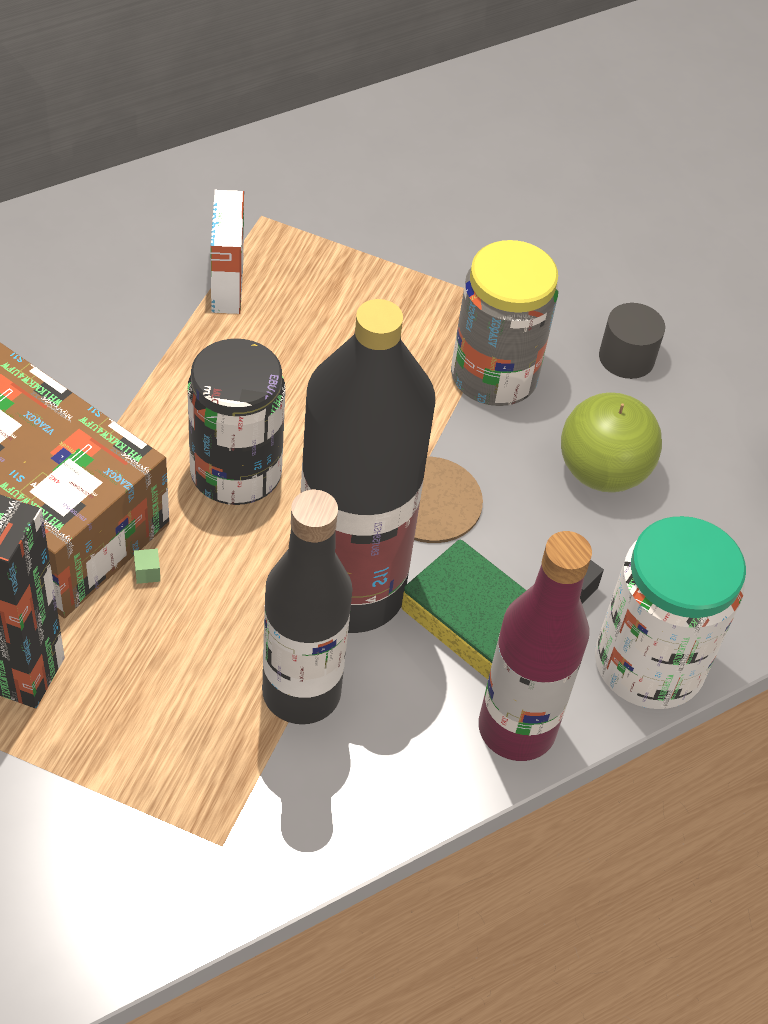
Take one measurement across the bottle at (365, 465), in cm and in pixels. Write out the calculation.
Real size ~ 8.4 cm
Endpoints: (303, 456), (423, 474)
Size in pixels = sqrt((423 - 303)**2 + (474 - 456)**2) = 121 px
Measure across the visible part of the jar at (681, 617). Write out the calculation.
Real size ~ 8.6 cm
Endpoints: (615, 588), (724, 636)
Size in pixels = sqrt((724 - 615)**2 + (636 - 588)**2) = 119 px
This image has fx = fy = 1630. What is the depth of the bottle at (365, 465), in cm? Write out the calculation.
Distance = focal length * real size / size in pixels = 1630 * 8.4 / 121 = 113.2 cm
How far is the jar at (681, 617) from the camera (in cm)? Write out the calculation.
Distance = focal length * real size / size in pixels = 1630 * 8.6 / 119 = 117.8 cm
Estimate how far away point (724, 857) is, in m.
2.130
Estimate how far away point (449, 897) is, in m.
2.068
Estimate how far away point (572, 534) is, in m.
1.056
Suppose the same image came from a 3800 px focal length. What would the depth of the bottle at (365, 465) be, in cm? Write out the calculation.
Distance = focal length * real size / size in pixels = 3800 * 8.4 / 121 = 263.8 cm
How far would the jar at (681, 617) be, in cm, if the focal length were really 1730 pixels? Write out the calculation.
Distance = focal length * real size / size in pixels = 1730 * 8.6 / 119 = 125.0 cm
